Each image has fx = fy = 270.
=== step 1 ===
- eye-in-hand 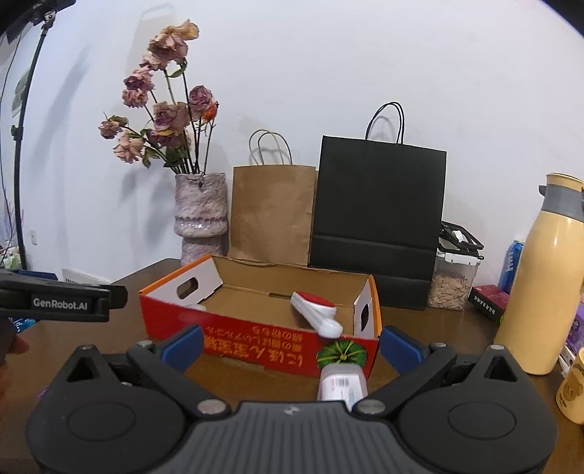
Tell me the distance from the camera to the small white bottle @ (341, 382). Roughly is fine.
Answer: Around 9 inches.
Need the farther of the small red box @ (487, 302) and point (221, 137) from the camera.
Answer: I think point (221, 137).
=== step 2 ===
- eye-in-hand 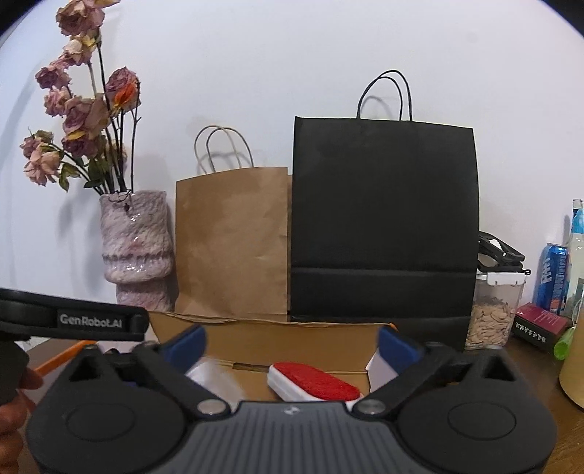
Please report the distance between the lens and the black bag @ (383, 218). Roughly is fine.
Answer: Approximately 12 inches.
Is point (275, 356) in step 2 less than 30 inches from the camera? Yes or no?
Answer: yes
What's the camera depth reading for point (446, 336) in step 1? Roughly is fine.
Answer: Its depth is about 16 inches.
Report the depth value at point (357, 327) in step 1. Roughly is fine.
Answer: Roughly 16 inches from the viewpoint.
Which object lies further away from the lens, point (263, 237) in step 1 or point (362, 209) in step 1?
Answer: Probably point (263, 237) in step 1.
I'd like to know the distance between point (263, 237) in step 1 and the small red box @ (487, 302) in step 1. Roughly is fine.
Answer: Somewhere around 21 inches.
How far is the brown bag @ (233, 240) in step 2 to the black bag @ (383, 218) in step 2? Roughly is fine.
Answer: 8 inches or so.
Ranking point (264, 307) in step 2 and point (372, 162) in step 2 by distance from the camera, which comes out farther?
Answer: point (264, 307) in step 2
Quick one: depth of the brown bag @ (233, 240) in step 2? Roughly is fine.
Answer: Maybe 15 inches.
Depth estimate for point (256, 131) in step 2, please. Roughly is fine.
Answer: The depth is 17 inches.
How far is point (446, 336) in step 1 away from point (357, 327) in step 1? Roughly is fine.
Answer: About 7 inches, straight-line.
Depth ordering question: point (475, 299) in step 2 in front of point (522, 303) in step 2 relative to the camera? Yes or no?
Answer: yes
